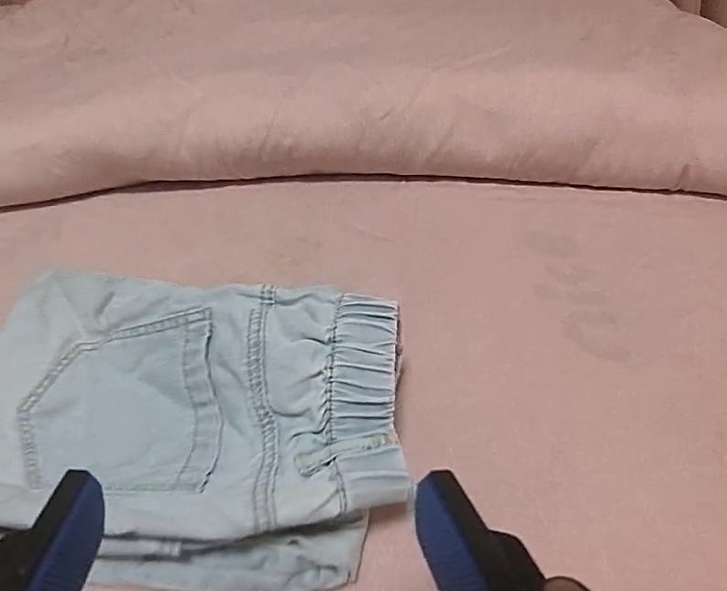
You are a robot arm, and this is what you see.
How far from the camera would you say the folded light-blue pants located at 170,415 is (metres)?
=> The folded light-blue pants located at 170,415 appears at a camera distance of 0.237 m.
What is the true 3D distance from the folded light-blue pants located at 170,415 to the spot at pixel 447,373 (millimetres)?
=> The folded light-blue pants located at 170,415 and the spot at pixel 447,373 are 150 mm apart.
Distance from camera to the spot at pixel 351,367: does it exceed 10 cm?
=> yep
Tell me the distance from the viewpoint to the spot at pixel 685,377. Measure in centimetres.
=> The distance from the camera to the spot at pixel 685,377 is 29.3 cm.
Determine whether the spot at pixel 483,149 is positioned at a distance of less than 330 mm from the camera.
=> nope
